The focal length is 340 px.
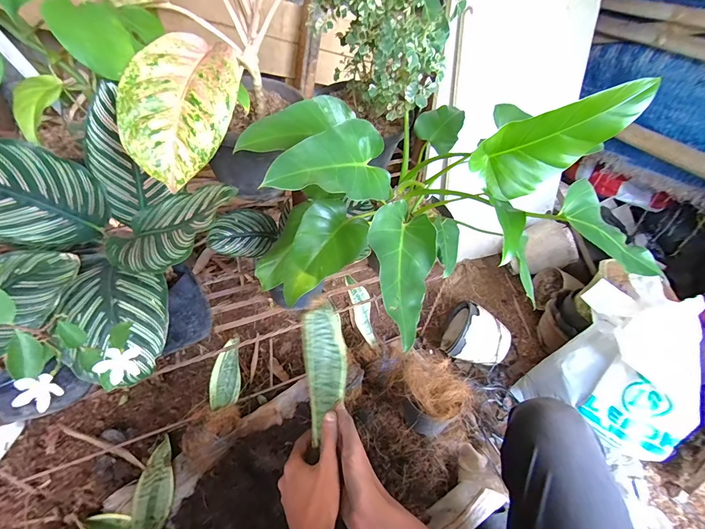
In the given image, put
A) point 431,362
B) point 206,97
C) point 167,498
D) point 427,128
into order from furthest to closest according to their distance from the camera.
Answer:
point 431,362
point 167,498
point 427,128
point 206,97

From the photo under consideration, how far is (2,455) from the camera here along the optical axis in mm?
775

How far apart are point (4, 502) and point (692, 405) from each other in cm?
139.2

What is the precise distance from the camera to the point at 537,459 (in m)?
0.435

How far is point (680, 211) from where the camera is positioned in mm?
1148

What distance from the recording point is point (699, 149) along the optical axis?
1009 mm

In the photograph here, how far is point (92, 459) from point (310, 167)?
862 mm

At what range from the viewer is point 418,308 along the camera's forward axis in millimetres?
448

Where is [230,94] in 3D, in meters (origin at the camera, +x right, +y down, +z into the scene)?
(-0.154, -0.215, 0.426)

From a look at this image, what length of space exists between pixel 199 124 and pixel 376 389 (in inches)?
29.66

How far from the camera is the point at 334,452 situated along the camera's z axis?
0.414 metres

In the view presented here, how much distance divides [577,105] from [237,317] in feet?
3.417

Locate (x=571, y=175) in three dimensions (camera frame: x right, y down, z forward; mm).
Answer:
(1008, -414, 1562)

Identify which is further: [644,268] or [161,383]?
[161,383]

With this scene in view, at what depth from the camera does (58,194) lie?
1.496 ft

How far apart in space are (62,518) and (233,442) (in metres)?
0.349

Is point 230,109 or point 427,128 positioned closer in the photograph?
point 230,109

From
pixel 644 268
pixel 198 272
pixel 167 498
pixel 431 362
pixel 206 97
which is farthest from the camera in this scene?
pixel 198 272

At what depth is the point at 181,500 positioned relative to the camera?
2.431 feet

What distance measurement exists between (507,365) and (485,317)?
0.207 meters

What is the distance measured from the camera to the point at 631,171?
1261 mm

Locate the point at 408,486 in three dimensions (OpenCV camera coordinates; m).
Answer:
(0.123, 0.486, 0.764)
